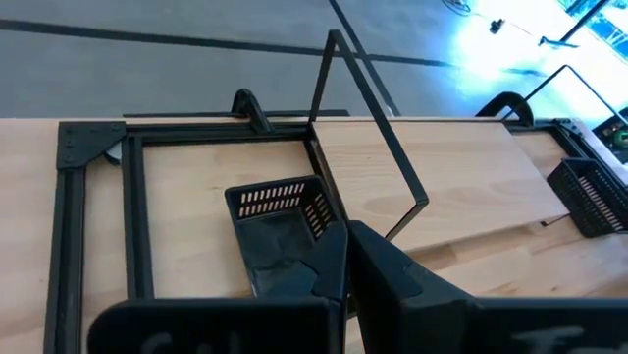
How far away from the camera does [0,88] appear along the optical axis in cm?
129.7

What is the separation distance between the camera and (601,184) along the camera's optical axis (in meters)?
0.667

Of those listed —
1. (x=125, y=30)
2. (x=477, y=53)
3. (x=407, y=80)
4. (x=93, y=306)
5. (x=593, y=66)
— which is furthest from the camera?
(x=593, y=66)

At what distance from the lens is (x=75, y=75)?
145.0 centimetres

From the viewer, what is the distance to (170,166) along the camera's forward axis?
0.377 m

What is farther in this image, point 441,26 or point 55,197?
point 441,26

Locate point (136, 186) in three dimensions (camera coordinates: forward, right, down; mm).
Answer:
(332, -189, 6)

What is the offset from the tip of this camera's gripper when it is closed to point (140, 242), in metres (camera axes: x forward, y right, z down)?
(0.194, -0.180, 0.040)

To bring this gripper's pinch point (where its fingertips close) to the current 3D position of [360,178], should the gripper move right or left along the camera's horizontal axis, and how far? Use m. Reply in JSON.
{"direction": "right", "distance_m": 0.046}

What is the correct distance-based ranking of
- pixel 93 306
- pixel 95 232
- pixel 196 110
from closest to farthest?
pixel 93 306, pixel 95 232, pixel 196 110

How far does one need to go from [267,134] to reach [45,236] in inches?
10.20

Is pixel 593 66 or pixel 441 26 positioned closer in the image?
pixel 441 26

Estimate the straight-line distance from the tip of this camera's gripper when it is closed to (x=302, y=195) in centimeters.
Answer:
27.4

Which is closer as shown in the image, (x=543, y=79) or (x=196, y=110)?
(x=196, y=110)

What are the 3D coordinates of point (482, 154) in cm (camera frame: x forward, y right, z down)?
(52.0, 27.2, -4.3)

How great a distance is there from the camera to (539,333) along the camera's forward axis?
3.6 centimetres

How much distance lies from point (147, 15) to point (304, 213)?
201.9 cm

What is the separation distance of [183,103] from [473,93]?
228.6cm

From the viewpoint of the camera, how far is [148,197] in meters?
0.349

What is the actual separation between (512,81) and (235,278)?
3.548m

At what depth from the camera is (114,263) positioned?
0.989 ft

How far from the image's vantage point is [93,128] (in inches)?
13.55

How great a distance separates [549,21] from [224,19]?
447.7cm

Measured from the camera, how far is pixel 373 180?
16.22 inches

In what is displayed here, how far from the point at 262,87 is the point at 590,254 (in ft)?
5.355

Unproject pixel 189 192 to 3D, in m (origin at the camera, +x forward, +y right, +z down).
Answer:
(0.368, -0.147, 0.013)

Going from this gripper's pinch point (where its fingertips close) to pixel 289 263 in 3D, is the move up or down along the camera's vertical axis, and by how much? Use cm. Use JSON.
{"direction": "down", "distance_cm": 7.3}
